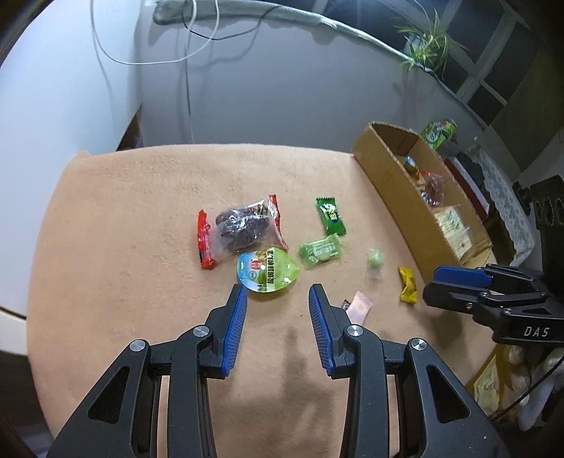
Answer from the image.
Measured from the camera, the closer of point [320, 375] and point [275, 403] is point [275, 403].
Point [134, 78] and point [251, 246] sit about 22.6 inches from each other.
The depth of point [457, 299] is 4.1 inches.
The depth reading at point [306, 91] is 22.3 inches.
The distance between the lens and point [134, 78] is 14.3 inches.
